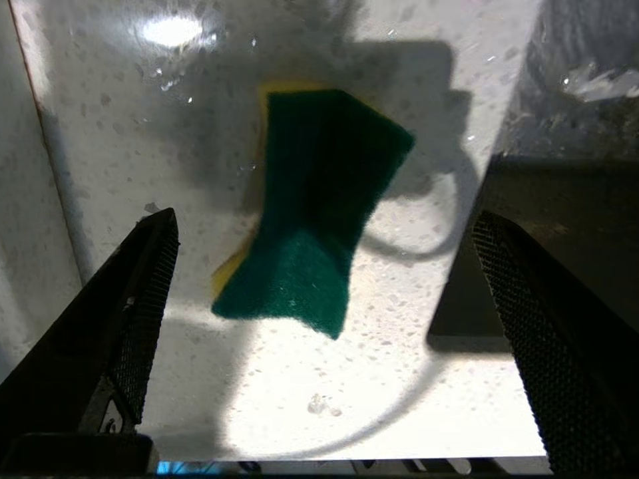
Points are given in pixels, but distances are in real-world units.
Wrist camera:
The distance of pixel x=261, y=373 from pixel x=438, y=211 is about 4.9 inches.
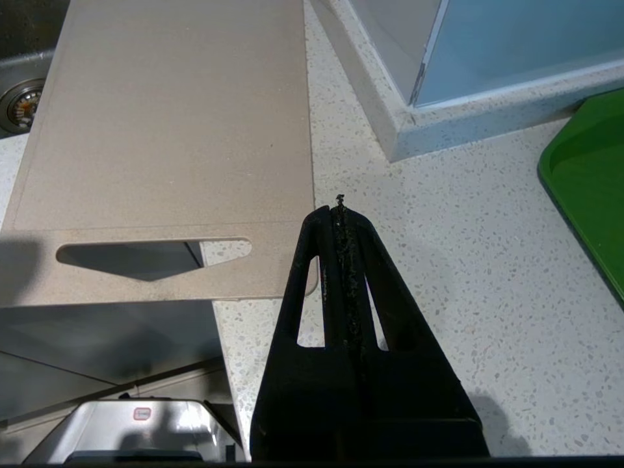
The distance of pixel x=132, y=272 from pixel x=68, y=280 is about 2.0 inches.
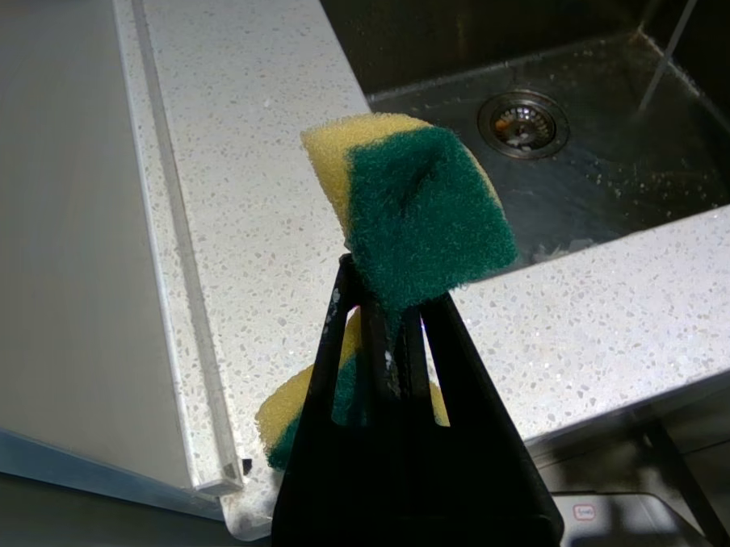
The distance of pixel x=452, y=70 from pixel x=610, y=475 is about 32.9 inches.
